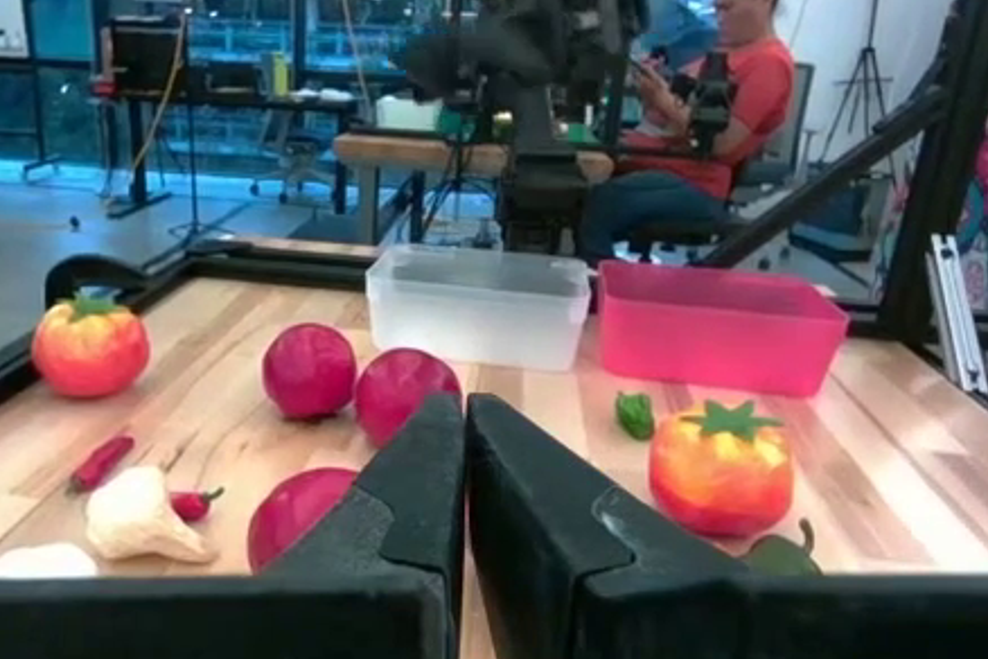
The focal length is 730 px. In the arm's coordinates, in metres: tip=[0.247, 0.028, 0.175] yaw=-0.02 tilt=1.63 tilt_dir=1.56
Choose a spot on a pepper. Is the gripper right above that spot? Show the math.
Pepper: at (113, 450)
Going straight down, the gripper lands: below the image
Error right in the image: about -0.173 m
Error up in the image: about 0.299 m
Image right, in the arm's axes = (cos(yaw), sin(yaw)) = (cos(-0.02), sin(-0.02)) = (1.000, -0.020)
Image up, in the arm's axes = (-sin(yaw), cos(yaw)) = (0.020, 1.000)
Move = error right * image right + error up * image up = -0.173 * (1.000, -0.020) + 0.299 * (0.020, 1.000) = (-0.167, 0.302) m
Goal = tip + move = (0.247, 0.028) + (-0.167, 0.302) = (0.080, 0.330) m
Distance to move = sqrt((-0.167)^2 + 0.302^2) = 0.345 m
Lined up (within 0.02 m)? 0.345 >= 0.02, so no
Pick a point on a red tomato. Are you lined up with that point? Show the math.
Red tomato: at (89, 341)
Going straight down, the gripper lands: below the image
Error right in the image: about -0.213 m
Error up in the image: about 0.366 m
Image right, in the arm's axes = (cos(yaw), sin(yaw)) = (cos(-0.02), sin(-0.02)) = (1.000, -0.020)
Image up, in the arm's axes = (-sin(yaw), cos(yaw)) = (0.020, 1.000)
Move = error right * image right + error up * image up = -0.213 * (1.000, -0.020) + 0.366 * (0.020, 1.000) = (-0.206, 0.370) m
Goal = tip + move = (0.247, 0.028) + (-0.206, 0.370) = (0.041, 0.398) m
Distance to move = sqrt((-0.206)^2 + 0.370^2) = 0.423 m
Lined up (within 0.02 m)? 0.423 >= 0.02, so no
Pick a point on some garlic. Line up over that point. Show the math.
Garlic: at (134, 524)
Going straight down, the gripper lands: below the image
Error right in the image: about -0.128 m
Error up in the image: about 0.204 m
Image right, in the arm's axes = (cos(yaw), sin(yaw)) = (cos(-0.02), sin(-0.02)) = (1.000, -0.020)
Image up, in the arm's axes = (-sin(yaw), cos(yaw)) = (0.020, 1.000)
Move = error right * image right + error up * image up = -0.128 * (1.000, -0.020) + 0.204 * (0.020, 1.000) = (-0.124, 0.207) m
Goal = tip + move = (0.247, 0.028) + (-0.124, 0.207) = (0.123, 0.235) m
Distance to move = sqrt((-0.124)^2 + 0.207^2) = 0.241 m
Lined up already (within 0.02 m)? 0.241 >= 0.02, so no
